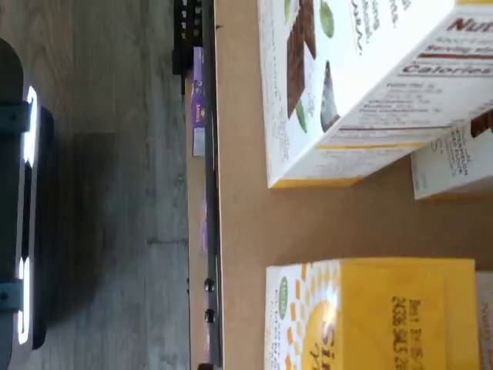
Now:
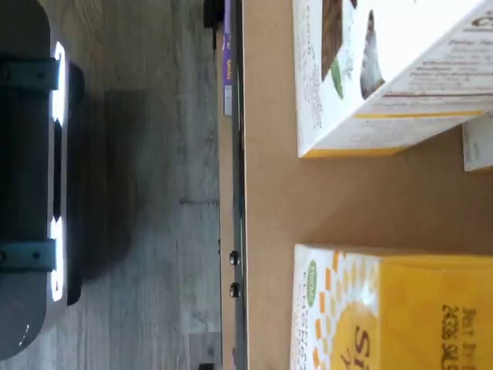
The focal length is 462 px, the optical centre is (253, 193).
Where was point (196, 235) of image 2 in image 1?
[164, 276]
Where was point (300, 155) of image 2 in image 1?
[269, 185]
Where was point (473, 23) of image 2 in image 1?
[403, 70]
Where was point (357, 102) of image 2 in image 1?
[318, 135]
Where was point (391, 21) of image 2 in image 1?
[343, 69]
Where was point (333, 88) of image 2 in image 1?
[298, 124]
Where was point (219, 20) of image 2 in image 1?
[188, 68]
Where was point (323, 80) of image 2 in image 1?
[289, 118]
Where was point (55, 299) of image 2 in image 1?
[20, 342]
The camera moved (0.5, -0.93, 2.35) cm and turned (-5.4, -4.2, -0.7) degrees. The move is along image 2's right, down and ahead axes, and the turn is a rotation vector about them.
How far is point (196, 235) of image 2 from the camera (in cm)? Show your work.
Match in image 1: (164, 276)
Lens distortion: small
Corrected for the turn = (164, 276) rotated by (5.4, 4.2, 0.7) degrees = (199, 230)
Disparity in y = 230 - 235 = -5 px, too small to triangulate
Estimated depth ≈ 96.7 cm
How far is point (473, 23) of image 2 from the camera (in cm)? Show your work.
Match in image 1: (403, 70)
Lens distortion: small
Corrected for the turn = (403, 70) rotated by (5.4, 4.2, 0.7) degrees = (449, 20)
Disparity in x = 449 - 473 = -24 px
Pixels from centre = 449 - 253 = 196 px
Depth = (focal length × move right - pixels from centre × move ahead) / disparity = (462 × 0.5 - 196 × 2.35) / (-24) = (231 - 460.6) / (-24) = -229.6 / (-24) = 9.6 cm
